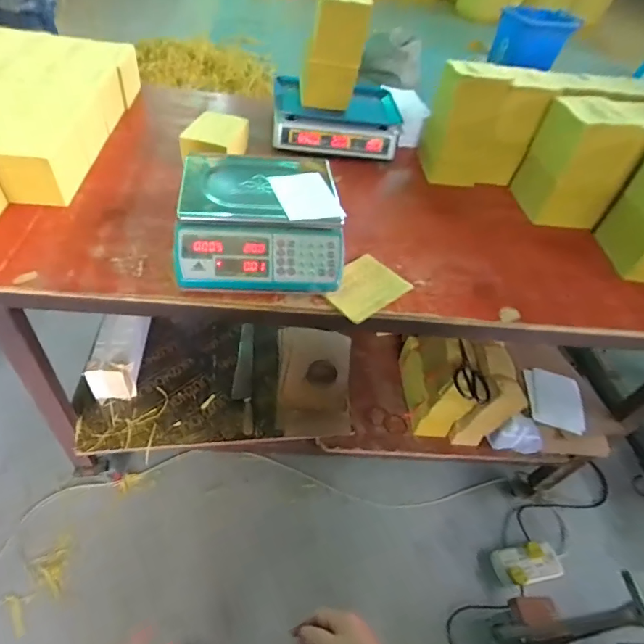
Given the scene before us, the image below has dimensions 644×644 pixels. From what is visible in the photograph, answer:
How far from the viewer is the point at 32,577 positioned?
107.1 cm

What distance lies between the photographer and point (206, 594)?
120.2cm

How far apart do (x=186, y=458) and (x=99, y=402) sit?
365 millimetres

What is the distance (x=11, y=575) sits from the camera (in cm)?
104.6

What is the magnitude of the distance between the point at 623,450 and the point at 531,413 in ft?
2.404

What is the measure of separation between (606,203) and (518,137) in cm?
24.9

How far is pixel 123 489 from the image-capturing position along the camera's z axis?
4.194ft

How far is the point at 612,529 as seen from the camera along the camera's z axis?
1606 millimetres

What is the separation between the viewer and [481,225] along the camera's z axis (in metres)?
0.932

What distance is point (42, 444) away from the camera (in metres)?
1.273

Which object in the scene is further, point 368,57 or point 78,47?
point 368,57

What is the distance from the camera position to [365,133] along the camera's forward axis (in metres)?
1.106

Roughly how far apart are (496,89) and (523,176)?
0.836 feet

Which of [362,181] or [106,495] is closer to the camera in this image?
[362,181]

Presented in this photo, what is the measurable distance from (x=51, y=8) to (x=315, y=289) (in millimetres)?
2316

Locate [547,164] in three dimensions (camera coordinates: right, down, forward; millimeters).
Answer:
(511, -367, 1042)

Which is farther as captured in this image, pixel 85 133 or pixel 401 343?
pixel 401 343

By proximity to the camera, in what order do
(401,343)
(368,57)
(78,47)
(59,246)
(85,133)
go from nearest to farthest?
1. (59,246)
2. (85,133)
3. (78,47)
4. (401,343)
5. (368,57)

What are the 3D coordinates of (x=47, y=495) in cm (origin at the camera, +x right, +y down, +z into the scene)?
(-83.8, 52.6, 123.9)

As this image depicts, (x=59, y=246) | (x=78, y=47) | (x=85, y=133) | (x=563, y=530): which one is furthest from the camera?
(x=563, y=530)

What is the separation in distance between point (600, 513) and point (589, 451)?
2.088ft

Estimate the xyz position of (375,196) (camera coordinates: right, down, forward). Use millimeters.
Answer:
(122, -305, 1043)

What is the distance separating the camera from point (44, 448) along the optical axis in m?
1.275
